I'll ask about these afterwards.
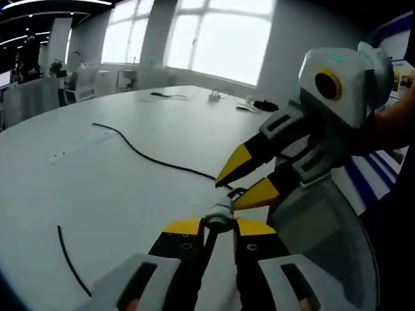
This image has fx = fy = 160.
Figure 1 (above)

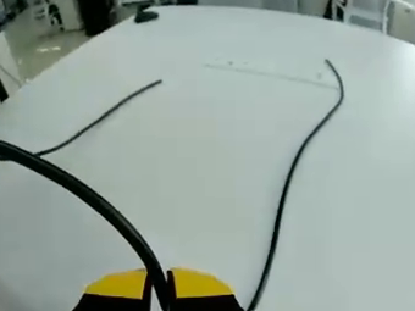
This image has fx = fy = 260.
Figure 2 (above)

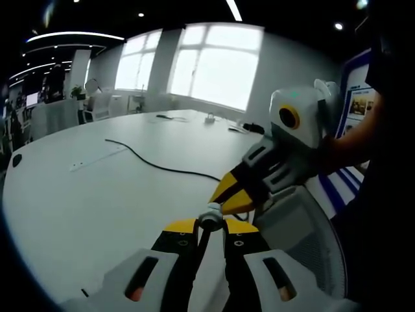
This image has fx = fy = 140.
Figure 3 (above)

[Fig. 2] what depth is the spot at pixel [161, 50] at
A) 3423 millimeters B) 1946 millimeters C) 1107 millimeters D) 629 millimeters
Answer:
D
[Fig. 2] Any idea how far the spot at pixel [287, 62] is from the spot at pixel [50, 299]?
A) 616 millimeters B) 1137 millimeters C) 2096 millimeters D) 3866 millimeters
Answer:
A
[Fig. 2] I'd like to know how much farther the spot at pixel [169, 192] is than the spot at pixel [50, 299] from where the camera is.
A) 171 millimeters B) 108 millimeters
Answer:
B
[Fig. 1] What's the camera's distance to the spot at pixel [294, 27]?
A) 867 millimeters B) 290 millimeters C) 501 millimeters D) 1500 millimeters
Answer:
D
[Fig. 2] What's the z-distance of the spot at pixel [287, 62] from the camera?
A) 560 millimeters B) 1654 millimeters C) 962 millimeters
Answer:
A
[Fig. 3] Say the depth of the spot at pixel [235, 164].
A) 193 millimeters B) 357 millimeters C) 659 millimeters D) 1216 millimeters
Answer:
C
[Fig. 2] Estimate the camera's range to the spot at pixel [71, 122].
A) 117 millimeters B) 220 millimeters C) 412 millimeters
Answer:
C
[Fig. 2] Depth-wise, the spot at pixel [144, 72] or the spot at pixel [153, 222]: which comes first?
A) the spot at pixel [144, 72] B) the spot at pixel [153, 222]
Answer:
B
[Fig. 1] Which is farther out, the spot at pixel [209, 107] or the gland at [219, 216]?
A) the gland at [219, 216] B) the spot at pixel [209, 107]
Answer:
B
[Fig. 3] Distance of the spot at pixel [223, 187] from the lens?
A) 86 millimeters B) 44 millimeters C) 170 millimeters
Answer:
C
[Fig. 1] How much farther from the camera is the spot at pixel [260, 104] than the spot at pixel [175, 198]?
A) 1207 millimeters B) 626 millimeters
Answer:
A
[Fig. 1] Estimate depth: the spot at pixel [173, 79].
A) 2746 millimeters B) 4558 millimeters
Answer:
A
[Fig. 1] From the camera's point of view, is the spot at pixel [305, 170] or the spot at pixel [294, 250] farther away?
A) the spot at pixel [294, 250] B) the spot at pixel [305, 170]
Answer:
A
